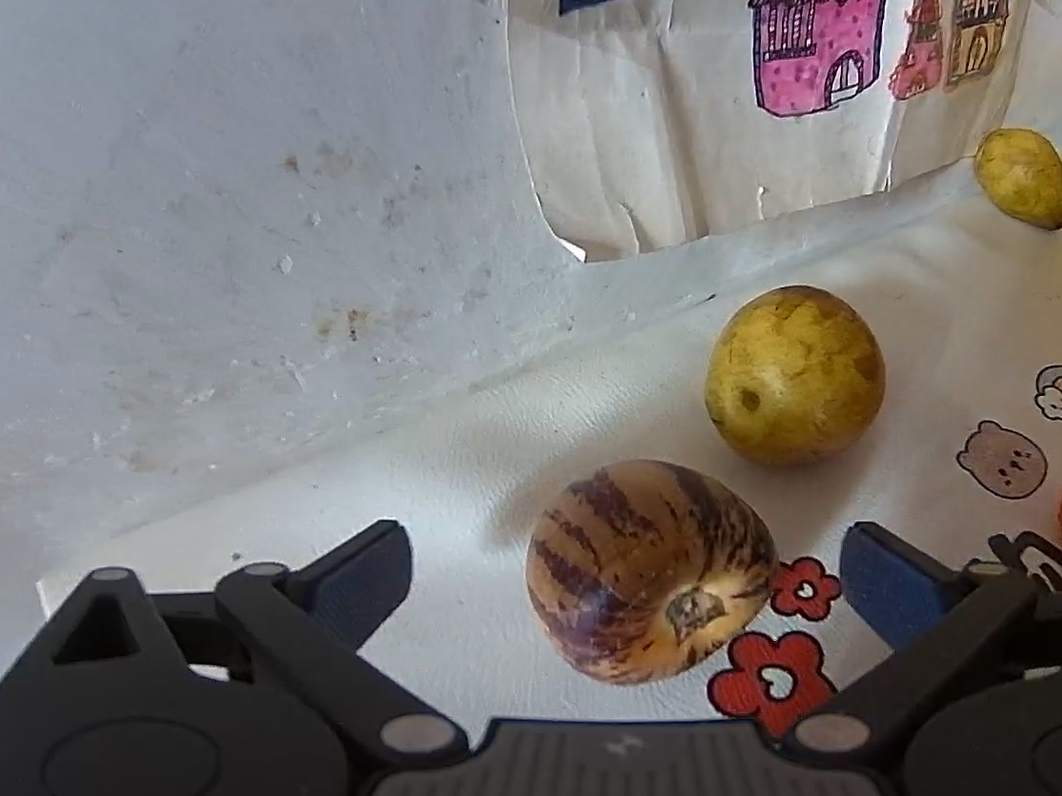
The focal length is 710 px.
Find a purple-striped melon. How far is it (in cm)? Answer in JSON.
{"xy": [646, 568], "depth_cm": 13.2}
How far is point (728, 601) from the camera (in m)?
0.140
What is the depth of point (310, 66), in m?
0.149
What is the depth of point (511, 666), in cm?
15.4
